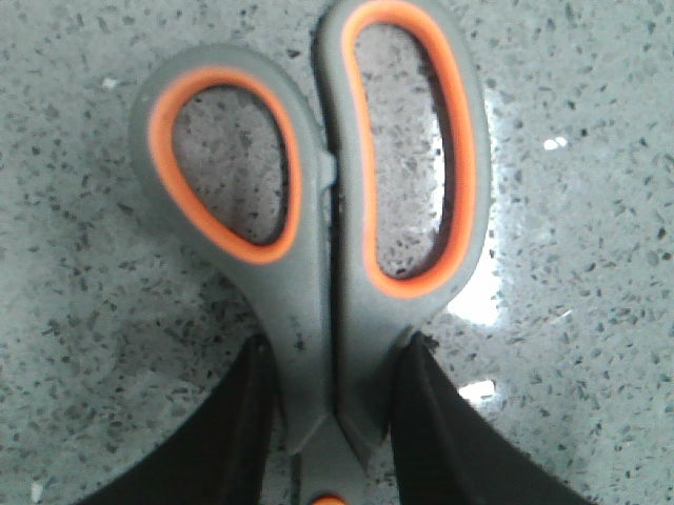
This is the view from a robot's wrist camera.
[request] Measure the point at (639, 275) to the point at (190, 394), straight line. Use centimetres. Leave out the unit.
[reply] 11.3
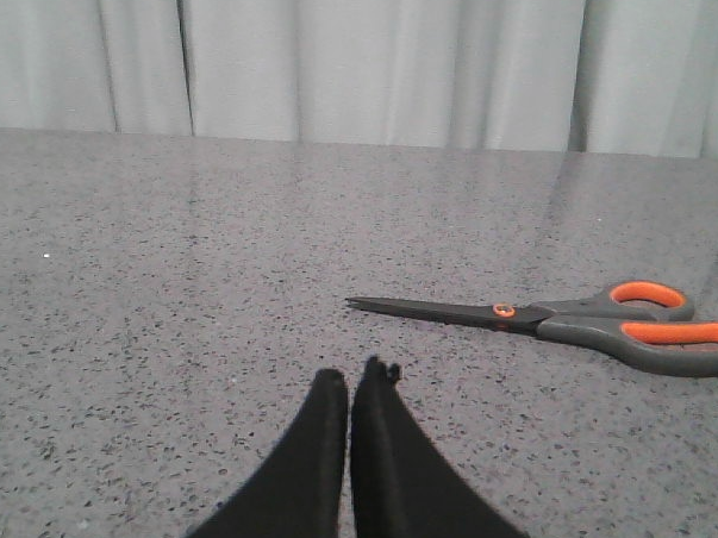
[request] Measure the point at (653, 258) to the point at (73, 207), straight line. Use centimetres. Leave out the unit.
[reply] 39.5
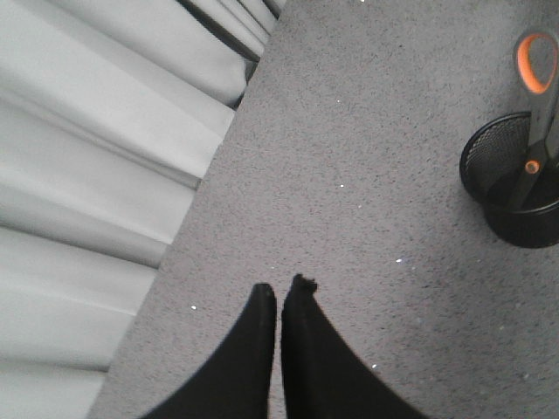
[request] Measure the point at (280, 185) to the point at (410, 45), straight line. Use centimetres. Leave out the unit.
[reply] 25.1
